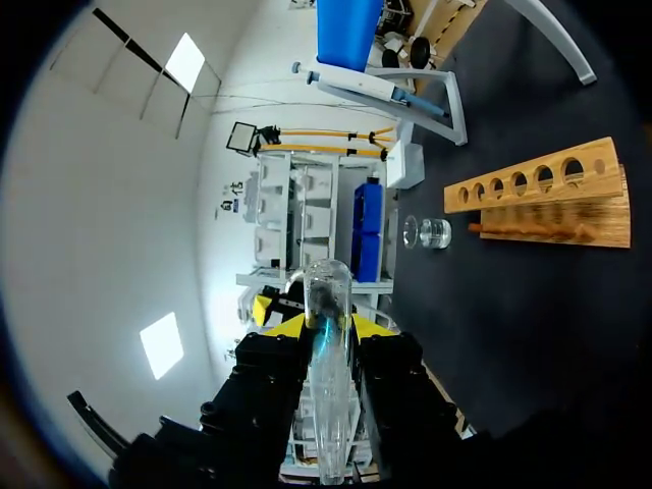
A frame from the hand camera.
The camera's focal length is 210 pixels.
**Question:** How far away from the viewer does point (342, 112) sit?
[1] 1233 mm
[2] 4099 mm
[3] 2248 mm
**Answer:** 3

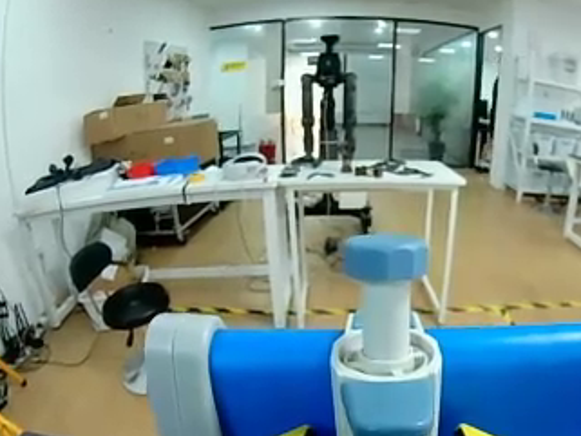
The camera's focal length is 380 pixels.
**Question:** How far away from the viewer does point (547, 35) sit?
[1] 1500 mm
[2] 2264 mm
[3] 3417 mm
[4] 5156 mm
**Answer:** 3

